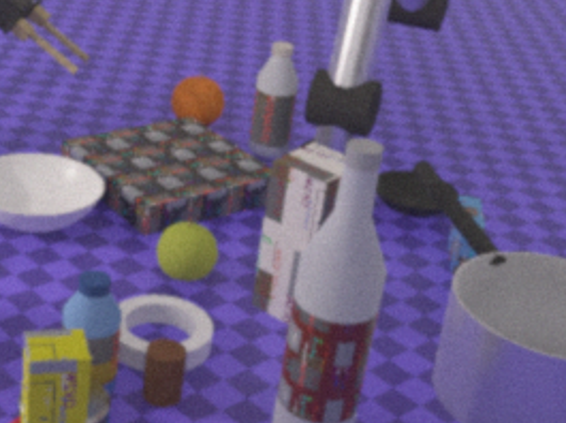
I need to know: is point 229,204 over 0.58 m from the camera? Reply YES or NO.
YES
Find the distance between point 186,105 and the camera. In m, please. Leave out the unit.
1.63
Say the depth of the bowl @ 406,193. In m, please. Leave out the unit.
1.55
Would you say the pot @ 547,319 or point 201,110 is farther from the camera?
point 201,110
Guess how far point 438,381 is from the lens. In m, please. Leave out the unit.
1.14
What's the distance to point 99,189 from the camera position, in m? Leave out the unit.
1.35
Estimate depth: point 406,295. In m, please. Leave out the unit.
1.31
